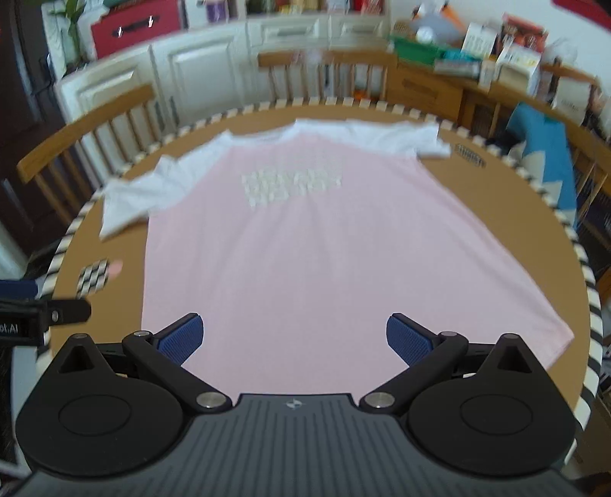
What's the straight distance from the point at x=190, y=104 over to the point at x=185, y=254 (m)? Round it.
~1.04 meters
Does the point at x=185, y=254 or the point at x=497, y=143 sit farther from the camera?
the point at x=497, y=143
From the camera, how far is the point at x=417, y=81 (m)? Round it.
~0.88 meters
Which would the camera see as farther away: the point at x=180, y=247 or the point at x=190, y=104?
the point at x=190, y=104
